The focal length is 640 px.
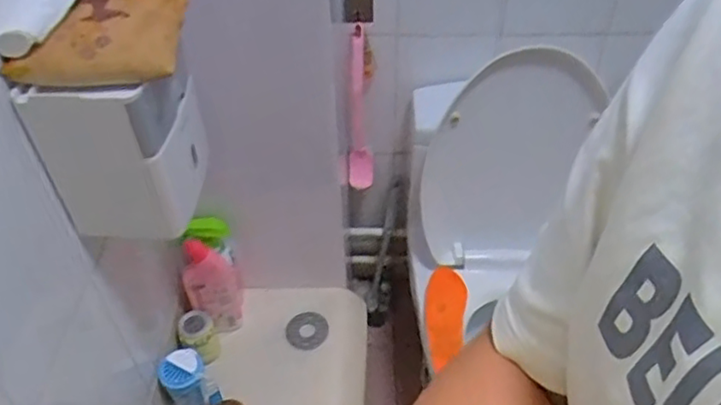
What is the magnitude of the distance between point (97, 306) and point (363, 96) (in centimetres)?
64.1

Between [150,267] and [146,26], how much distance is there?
1.620 feet

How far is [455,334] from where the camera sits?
1.188 meters

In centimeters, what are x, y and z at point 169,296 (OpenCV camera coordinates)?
(-32.6, 16.0, 109.9)

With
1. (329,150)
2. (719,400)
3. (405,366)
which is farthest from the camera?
(405,366)

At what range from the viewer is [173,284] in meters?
1.104

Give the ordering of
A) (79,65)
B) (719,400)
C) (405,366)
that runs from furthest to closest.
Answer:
1. (405,366)
2. (79,65)
3. (719,400)

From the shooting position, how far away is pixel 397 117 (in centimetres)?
137.6

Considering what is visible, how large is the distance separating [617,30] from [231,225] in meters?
0.826

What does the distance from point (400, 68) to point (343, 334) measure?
0.542m

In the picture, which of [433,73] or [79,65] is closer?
[79,65]

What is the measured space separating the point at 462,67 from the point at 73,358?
84.9 cm

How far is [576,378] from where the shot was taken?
34.8cm

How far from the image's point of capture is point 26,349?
904 mm

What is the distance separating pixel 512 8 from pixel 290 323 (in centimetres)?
72.9

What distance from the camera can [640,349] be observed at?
287 millimetres

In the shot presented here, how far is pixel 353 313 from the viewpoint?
1284 millimetres

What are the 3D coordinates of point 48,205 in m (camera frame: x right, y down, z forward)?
(-0.402, 0.004, 0.829)

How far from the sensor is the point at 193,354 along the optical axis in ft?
3.571

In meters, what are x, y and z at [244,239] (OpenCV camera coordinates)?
(-0.223, 0.071, 1.239)

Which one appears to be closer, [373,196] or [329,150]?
[329,150]

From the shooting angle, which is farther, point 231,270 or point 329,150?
point 329,150

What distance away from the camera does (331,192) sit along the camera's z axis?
4.652 ft
